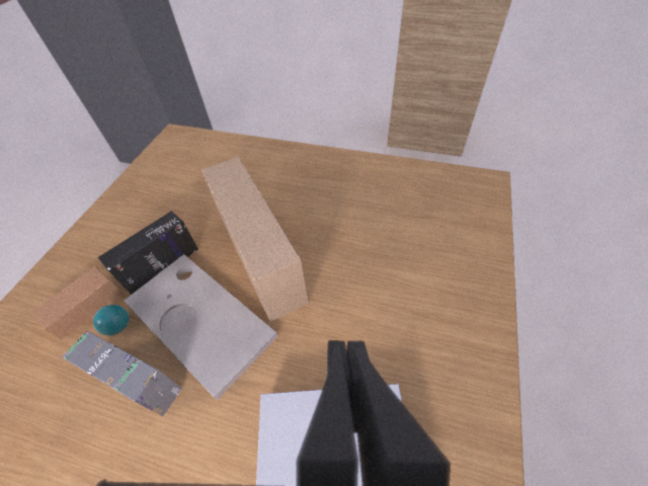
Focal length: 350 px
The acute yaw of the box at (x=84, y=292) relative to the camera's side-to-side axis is 52°.
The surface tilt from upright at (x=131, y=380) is 90°.
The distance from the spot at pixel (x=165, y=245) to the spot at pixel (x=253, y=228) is 15.8 cm.
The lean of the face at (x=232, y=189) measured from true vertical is 90°.
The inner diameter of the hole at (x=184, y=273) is 2.4 cm.
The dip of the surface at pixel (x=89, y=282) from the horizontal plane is 0°.
